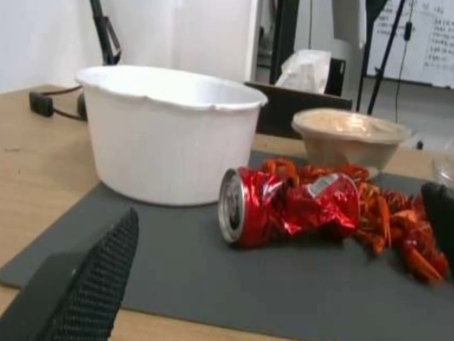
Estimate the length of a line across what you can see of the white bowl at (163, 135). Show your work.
True span: about 17.6 cm
Endpoints: (88, 123), (250, 150)
Apparent span = sqrt((250 - 88)^2 + (150 - 123)^2) = 164 px
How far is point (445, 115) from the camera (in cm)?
269.8
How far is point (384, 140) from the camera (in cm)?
45.5
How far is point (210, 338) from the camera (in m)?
0.214
